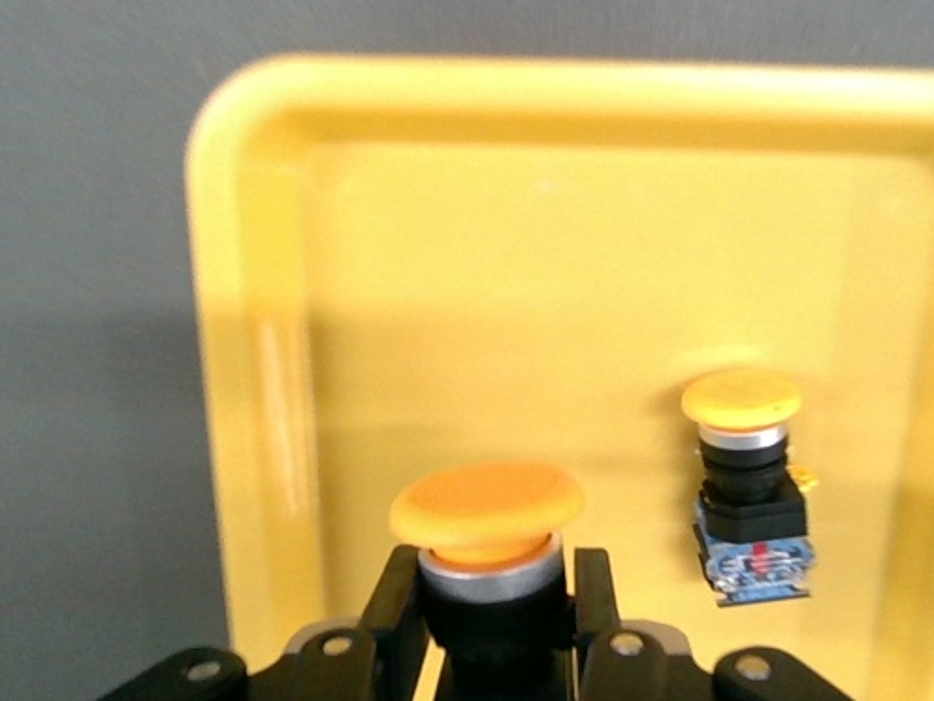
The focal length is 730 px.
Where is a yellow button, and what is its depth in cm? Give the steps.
Position in the image: (483, 517)
Edge pixels: (390, 516), (573, 516)
Size in pixels = 573 − 390 = 183 px
Real size ≈ 3.7 cm
Depth = focal length × real size / size in pixels = 730 × 3.7 / 183 = 14.8 cm
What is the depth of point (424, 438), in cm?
27.4
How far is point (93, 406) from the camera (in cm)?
27.7
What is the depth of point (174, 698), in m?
0.10
